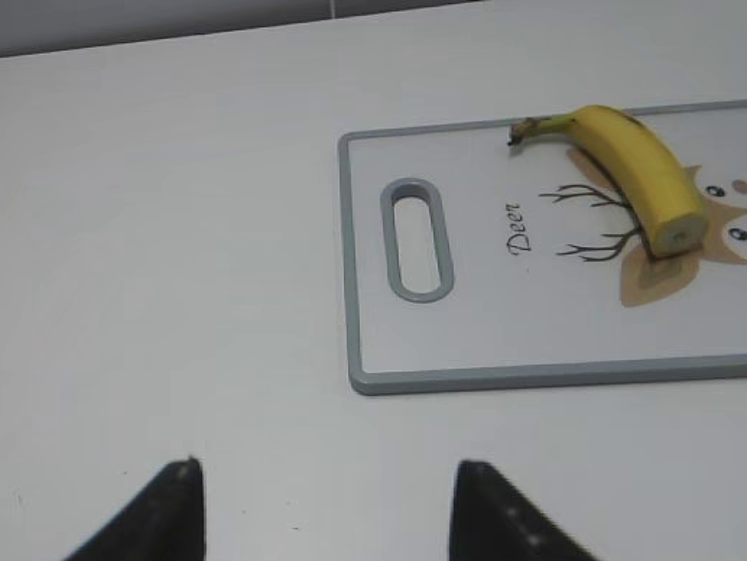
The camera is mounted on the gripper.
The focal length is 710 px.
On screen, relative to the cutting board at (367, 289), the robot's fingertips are lower.
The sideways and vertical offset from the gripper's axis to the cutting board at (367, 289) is 3.0 cm right and 6.3 cm down.
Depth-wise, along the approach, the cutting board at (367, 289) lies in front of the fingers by 31.5 cm.
